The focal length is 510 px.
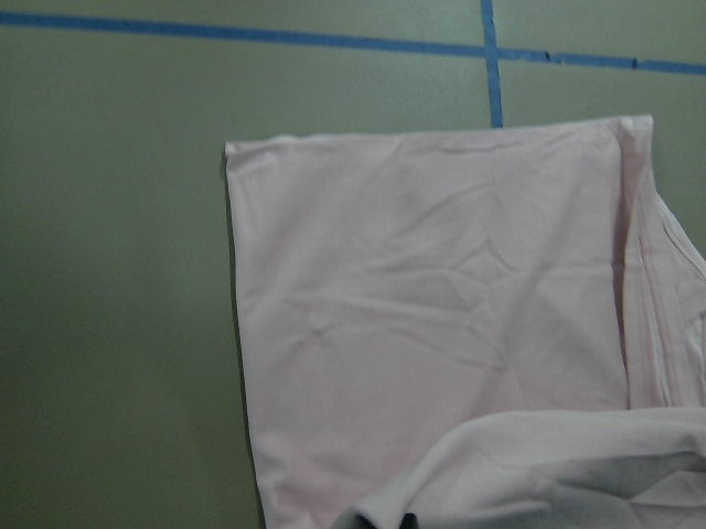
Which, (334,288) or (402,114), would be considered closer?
(334,288)

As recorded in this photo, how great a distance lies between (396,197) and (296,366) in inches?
5.45

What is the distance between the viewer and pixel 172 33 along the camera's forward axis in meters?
0.366

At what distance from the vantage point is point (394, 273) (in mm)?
361

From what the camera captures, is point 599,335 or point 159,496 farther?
point 599,335

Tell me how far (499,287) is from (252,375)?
0.603ft

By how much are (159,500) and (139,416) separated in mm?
53

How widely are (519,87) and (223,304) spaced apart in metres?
0.280

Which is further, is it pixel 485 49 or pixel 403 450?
pixel 485 49

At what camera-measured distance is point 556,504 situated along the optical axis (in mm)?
303

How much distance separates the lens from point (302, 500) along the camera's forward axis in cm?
32.4

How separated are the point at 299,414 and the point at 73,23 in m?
0.313

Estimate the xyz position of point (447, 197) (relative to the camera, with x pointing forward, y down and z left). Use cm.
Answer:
(37.7, -5.1, -6.9)

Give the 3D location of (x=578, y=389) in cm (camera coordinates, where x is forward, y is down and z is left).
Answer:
(36.7, 8.7, -16.1)

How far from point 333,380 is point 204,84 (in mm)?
226

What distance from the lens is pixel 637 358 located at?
14.86 inches

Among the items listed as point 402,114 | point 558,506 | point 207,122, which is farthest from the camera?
point 402,114

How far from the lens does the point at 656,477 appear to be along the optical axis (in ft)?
1.060

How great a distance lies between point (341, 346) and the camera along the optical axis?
346mm

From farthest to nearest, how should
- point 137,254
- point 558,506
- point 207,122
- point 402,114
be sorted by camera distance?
point 402,114 → point 207,122 → point 137,254 → point 558,506

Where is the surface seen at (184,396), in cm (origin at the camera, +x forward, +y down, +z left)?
(32.6, 8.2, 10.7)

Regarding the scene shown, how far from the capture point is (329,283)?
0.351m

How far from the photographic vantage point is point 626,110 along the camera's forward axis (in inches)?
16.32
